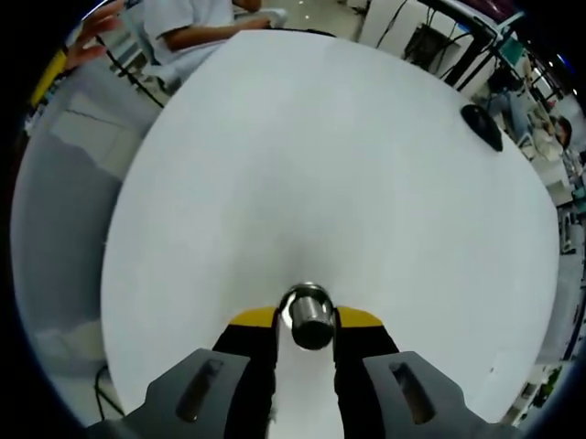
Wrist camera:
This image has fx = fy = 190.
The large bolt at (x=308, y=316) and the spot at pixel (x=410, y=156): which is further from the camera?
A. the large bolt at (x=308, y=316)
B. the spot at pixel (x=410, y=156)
B

